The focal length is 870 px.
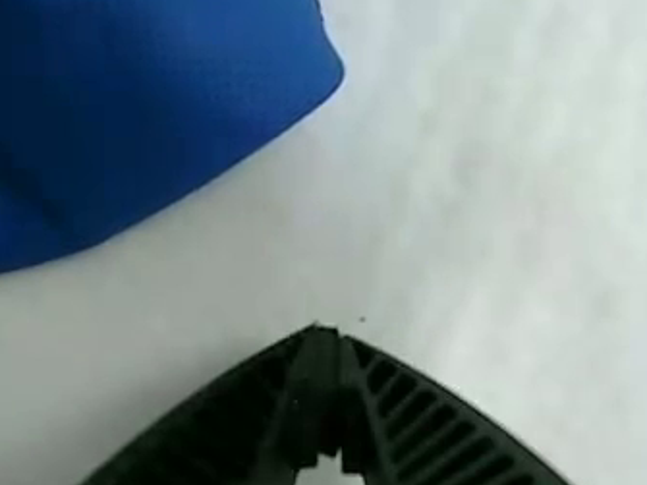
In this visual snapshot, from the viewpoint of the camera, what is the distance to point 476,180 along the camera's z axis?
135 mm

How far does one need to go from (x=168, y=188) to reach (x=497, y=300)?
5.3cm

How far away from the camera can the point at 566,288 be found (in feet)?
0.432

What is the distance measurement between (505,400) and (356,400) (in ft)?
0.099

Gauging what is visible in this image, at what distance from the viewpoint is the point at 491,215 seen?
13.4 centimetres

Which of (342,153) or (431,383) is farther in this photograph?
(342,153)

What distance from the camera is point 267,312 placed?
140 millimetres

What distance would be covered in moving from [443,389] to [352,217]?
3.7 cm

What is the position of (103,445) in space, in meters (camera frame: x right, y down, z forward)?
(-0.035, 0.033, 0.145)

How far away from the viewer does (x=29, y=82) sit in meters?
0.119

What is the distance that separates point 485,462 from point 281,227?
0.057 meters

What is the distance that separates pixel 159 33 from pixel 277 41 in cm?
1.6

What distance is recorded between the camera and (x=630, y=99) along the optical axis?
0.131 m

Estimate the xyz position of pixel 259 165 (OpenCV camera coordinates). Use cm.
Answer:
(-1.0, -1.3, 14.2)

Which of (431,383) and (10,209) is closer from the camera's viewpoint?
(431,383)

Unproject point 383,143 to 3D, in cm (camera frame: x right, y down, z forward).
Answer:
(1.0, -1.6, 13.8)

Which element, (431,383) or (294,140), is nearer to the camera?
(431,383)

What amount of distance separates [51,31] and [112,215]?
0.033m

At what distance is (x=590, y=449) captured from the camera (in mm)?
130

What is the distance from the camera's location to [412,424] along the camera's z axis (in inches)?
4.19

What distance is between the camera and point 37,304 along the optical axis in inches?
5.83
